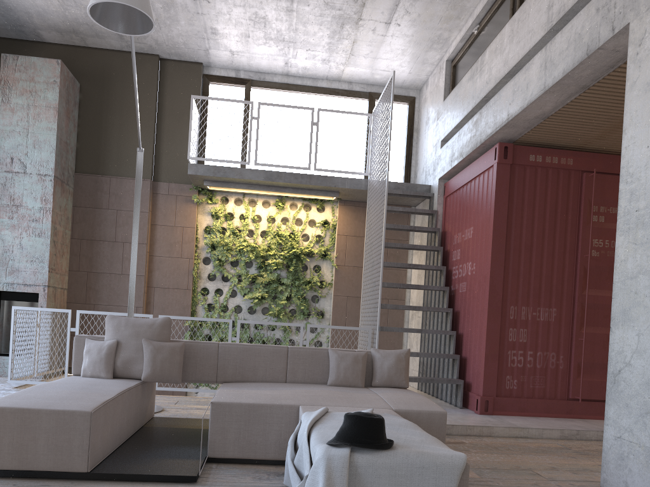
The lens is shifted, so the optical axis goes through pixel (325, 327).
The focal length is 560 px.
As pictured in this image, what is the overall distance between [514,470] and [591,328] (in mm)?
2980

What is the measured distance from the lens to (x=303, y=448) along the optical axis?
284cm

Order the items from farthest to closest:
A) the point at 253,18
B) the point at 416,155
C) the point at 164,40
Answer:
the point at 416,155
the point at 164,40
the point at 253,18

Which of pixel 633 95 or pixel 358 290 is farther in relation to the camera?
pixel 358 290

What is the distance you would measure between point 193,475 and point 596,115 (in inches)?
201

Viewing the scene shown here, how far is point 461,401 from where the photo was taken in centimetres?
669

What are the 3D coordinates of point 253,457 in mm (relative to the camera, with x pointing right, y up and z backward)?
(-496, -905, -3865)

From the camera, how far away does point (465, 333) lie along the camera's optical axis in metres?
7.03

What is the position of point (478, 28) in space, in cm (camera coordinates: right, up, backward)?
(195, 381, -709)

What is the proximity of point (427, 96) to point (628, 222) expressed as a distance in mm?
6118

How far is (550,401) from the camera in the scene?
21.0 ft

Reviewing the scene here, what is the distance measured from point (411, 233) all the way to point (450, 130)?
1993mm

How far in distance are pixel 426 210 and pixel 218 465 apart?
218 inches

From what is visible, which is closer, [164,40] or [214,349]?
[214,349]

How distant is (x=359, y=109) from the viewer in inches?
371

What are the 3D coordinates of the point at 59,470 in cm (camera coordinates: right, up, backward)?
(-156, -84, -326)

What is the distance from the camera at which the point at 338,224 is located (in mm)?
9202

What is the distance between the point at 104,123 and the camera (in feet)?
28.6

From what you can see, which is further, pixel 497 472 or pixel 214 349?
pixel 214 349

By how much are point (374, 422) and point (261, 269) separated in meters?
7.01

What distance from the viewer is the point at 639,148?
369 cm

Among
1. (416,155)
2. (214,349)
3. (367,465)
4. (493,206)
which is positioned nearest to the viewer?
(367,465)

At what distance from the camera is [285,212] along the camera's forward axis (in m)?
9.29
